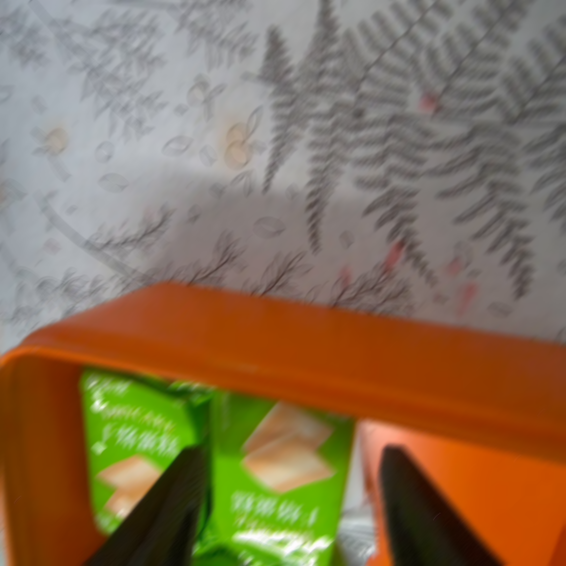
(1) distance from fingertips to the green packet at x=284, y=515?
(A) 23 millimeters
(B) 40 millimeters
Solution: (A) 23 millimeters
